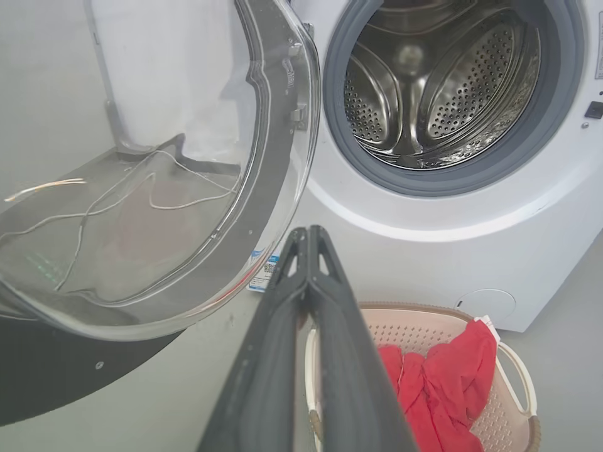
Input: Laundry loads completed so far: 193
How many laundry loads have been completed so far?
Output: 193 laundry loads have been completed so far.
Input: Now find how far the surface at (496,398) is from the beige perforated basket seen at (504,419).
Output: 32 millimetres
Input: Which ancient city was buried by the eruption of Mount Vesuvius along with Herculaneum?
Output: Pompeii
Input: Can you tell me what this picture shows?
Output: A gripper points toward an open front-loading washing machine, with a basket of red cloth on the floor below it.
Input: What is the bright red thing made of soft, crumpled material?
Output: A piece of red cloth
Input: Need the closer of the surface at (595,50) and the surface at (554,206) to the camera.
Output: the surface at (595,50)
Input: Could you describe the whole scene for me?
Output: A white front-loading washing machine stands with its door open, showing an empty-looking metal drum. On the grey floor in front of it is a beige basket with red fabric inside. A dark two-fingered gripper reaches in from the bottom, and a large transparent curved piece with thin wires fills the left side.
